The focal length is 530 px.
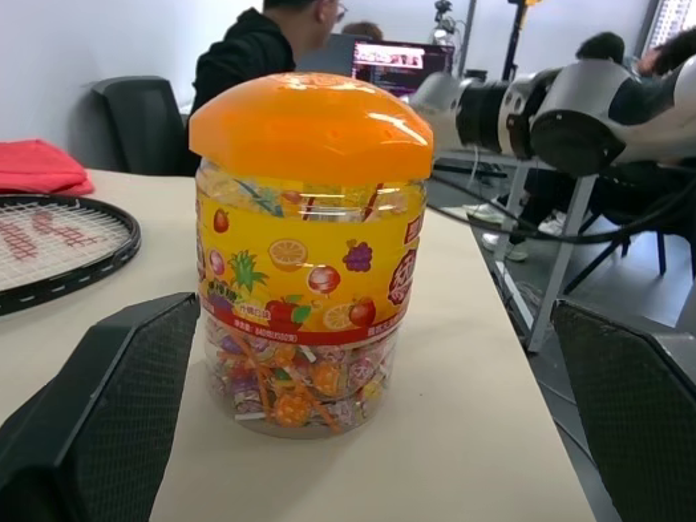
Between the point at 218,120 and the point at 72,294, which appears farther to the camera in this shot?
the point at 72,294

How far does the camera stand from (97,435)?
0.060m

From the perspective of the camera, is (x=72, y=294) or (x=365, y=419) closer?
(x=365, y=419)

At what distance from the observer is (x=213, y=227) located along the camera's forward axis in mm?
286

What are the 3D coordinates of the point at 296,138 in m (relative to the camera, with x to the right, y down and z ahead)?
(-0.024, -0.057, 0.248)

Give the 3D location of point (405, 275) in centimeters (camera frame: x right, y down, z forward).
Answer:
(3.2, 0.8, 29.1)

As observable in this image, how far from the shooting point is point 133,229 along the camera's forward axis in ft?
1.752

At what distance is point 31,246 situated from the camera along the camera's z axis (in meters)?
0.521

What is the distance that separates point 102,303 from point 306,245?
0.250 metres

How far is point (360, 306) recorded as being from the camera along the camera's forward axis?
27.4 cm

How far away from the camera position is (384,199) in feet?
0.841

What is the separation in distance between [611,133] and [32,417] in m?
0.383

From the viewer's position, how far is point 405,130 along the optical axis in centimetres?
25.4

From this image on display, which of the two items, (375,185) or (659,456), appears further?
(375,185)

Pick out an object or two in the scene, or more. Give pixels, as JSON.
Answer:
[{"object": "lit monitor", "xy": [392, 64]}, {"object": "seated person", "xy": [267, 27]}, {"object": "beige table", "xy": [490, 397]}]

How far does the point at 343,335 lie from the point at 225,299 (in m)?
0.071

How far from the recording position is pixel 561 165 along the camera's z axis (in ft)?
1.301

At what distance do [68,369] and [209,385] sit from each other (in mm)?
294
